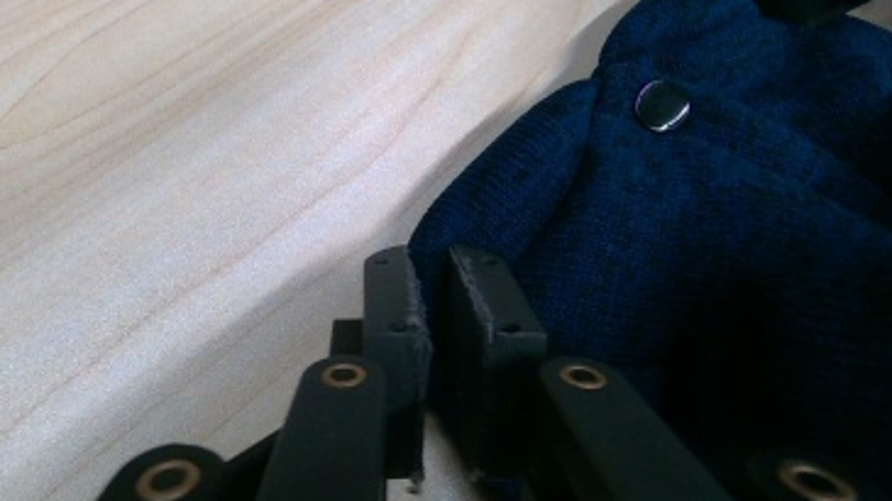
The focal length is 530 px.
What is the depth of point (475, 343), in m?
0.076
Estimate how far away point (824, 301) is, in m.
0.083
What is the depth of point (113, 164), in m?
0.116
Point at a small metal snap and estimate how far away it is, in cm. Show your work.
Position in the image: (663, 106)
Endpoints: (643, 86), (680, 123)
Size in pixels = √((680 − 643)² + (123 − 86)²) = 52 px
Physical size ≈ 1.1 cm
Distance from the camera = focal length × physical size / size in pixels = 530 × 1.1 / 52 = 11.2 cm
